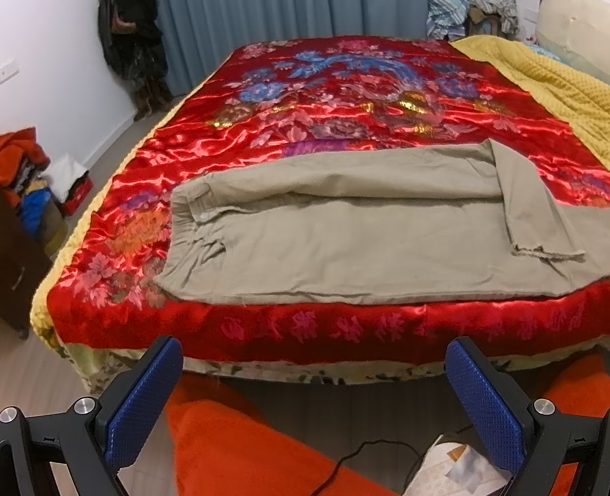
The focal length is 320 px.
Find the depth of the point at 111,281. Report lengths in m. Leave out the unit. 0.428
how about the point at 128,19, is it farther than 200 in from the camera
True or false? false
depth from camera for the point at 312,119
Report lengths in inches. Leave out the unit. 27.1
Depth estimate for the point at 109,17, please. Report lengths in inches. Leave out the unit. 67.4
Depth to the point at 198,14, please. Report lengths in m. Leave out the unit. 2.165
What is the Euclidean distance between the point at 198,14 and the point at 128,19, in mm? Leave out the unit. 686
